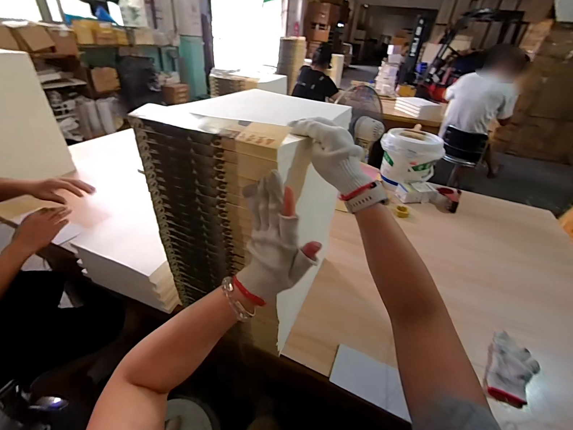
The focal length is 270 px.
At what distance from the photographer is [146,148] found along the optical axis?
429 millimetres

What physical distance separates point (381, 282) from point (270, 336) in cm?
28.5

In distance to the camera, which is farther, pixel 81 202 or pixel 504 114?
pixel 504 114

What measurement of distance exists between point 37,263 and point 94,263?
2.220 ft

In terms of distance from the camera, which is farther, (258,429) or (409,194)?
(409,194)

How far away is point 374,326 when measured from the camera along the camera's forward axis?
1.931 ft

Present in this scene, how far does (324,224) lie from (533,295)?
0.726 metres

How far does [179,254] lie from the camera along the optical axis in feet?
1.740

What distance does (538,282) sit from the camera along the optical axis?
2.860 ft

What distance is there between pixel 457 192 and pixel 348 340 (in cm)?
99.0

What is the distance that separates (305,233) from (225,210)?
2.026ft

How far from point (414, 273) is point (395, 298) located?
4.3cm

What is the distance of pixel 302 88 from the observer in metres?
2.313

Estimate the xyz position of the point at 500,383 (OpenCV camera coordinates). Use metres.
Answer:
(0.468, 0.370, 0.582)

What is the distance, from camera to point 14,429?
0.964m

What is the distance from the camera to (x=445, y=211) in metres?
1.220

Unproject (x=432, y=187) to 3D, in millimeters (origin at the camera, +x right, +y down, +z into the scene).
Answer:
(689, -130, 1249)

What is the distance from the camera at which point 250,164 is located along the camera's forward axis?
35.0 cm

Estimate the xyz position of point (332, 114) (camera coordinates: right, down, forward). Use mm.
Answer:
(89, -194, 514)

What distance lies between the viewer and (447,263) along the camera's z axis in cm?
115.6

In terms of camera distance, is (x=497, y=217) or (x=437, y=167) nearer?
(x=497, y=217)

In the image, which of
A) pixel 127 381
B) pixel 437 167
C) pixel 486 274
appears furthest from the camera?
pixel 437 167

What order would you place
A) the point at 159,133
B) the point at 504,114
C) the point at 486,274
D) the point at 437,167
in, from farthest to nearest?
the point at 437,167 → the point at 504,114 → the point at 486,274 → the point at 159,133
